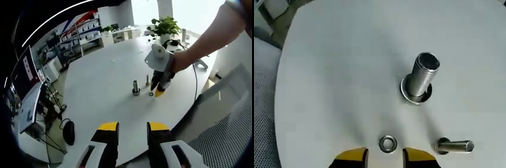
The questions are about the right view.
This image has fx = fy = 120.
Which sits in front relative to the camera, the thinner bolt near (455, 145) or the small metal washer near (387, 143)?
The thinner bolt
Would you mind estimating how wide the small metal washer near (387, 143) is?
2.0 cm
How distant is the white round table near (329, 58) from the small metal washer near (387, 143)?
14.4 cm
